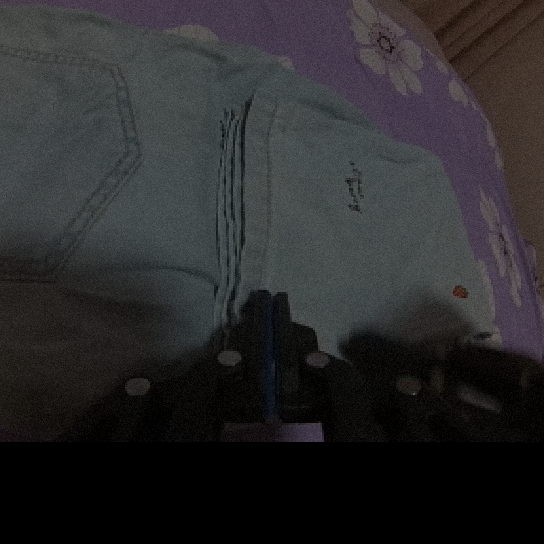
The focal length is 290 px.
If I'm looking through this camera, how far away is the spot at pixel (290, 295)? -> 12.8 cm.
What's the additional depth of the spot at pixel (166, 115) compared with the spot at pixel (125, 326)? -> 3.8 cm.
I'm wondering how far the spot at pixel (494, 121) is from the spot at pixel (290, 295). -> 165.7 cm.
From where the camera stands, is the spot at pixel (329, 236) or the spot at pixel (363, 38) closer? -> The spot at pixel (329, 236).
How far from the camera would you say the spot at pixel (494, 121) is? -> 115.4 cm.
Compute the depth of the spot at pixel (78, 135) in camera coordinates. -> 9.3 cm.
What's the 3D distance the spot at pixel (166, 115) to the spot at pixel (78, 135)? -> 4.3 cm.
